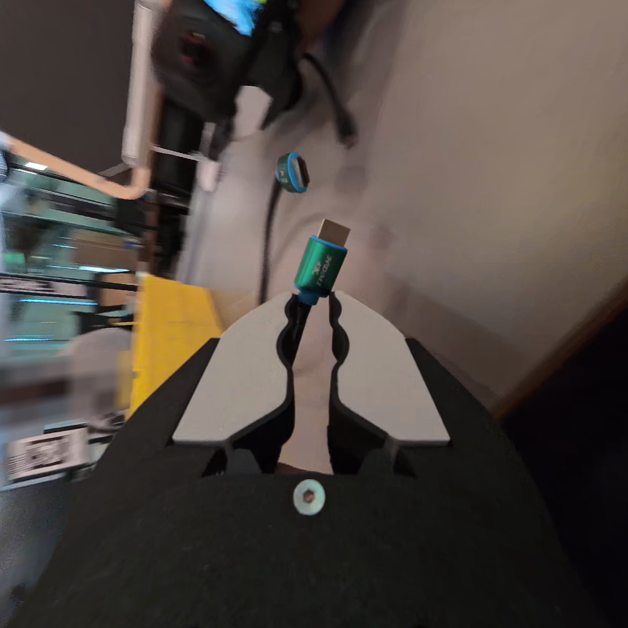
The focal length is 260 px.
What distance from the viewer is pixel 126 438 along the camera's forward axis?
63 mm

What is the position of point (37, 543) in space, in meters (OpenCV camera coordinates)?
(-2.568, 2.130, 2.450)

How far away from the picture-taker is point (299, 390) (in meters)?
0.223

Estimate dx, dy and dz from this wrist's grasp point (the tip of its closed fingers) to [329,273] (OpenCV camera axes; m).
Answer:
(0.009, -0.010, -0.017)

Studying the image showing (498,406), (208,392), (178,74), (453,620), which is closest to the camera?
(453,620)

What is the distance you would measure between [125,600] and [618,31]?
0.191 meters

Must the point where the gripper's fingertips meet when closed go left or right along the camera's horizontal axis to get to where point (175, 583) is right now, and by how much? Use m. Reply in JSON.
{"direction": "left", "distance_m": 0.019}

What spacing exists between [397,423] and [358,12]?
286 millimetres

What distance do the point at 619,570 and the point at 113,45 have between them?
649 millimetres

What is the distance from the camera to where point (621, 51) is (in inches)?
3.37

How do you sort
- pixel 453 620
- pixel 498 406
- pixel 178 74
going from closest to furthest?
pixel 453 620 < pixel 498 406 < pixel 178 74

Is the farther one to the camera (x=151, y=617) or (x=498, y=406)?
(x=498, y=406)

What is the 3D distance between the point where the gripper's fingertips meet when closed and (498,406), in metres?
0.097

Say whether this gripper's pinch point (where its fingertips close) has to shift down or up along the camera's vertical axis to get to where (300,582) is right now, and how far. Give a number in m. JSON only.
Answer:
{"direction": "down", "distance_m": 0.050}

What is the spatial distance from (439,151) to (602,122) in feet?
0.198

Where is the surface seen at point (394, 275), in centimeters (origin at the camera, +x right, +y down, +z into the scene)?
(4.7, -2.2, 15.3)

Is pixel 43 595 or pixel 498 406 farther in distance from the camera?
pixel 498 406

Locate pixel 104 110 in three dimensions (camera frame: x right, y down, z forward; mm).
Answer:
(-320, -310, 401)

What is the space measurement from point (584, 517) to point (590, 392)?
40 mm

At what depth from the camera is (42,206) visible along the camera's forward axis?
4726 millimetres

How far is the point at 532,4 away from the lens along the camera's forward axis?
0.350 ft

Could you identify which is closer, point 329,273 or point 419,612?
point 419,612

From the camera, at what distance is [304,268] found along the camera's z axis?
127 mm

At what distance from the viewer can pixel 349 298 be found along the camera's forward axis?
0.384 feet

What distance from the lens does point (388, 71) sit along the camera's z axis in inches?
6.63

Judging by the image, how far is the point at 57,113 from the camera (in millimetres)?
411

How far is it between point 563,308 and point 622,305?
0.014 meters
